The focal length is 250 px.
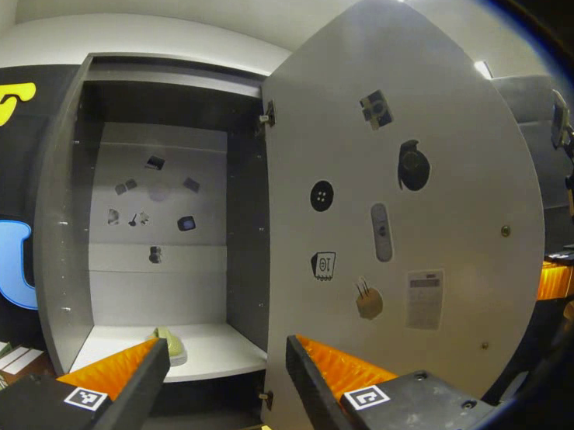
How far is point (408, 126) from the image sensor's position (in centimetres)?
20.0

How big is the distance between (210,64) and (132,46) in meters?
0.867

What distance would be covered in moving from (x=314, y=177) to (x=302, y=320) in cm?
21.8

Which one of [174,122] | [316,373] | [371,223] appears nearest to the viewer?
[316,373]

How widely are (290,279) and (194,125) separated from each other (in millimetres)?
543

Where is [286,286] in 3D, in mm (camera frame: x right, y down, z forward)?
(2, 121, 359)

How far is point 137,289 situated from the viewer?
50.0 cm

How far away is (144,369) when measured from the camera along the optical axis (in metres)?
0.085

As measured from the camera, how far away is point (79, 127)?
1.018 feet

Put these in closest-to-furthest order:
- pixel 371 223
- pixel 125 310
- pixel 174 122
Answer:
pixel 371 223, pixel 125 310, pixel 174 122

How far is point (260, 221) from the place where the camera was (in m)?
0.464

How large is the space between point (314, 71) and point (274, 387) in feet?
1.905

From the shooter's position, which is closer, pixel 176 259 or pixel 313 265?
pixel 313 265

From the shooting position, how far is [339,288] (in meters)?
0.266

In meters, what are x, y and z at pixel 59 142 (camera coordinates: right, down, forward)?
(-0.315, -0.128, 0.229)

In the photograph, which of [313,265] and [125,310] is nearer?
[313,265]

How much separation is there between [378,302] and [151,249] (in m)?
0.531

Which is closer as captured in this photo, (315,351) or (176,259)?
(315,351)

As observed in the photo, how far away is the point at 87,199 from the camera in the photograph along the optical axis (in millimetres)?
430

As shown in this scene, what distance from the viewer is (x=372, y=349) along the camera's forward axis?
0.208 meters

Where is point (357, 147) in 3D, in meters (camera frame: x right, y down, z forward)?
(0.081, -0.083, 0.257)

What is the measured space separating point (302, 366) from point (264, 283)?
1.082ft

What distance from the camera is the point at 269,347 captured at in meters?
0.370
